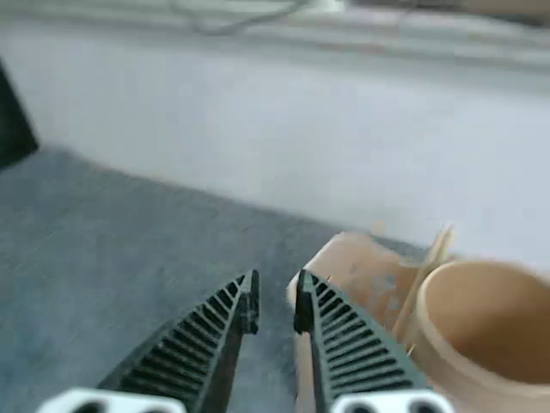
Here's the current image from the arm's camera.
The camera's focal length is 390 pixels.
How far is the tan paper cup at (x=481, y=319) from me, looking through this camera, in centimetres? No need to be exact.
About 22 cm

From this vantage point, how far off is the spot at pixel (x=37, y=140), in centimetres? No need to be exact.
About 67 cm

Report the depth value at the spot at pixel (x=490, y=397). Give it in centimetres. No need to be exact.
About 16 cm

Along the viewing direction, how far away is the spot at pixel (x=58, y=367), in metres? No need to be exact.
About 0.35 m

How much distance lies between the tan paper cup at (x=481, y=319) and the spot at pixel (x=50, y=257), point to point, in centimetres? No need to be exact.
About 46 cm

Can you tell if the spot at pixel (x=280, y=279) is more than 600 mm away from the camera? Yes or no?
No

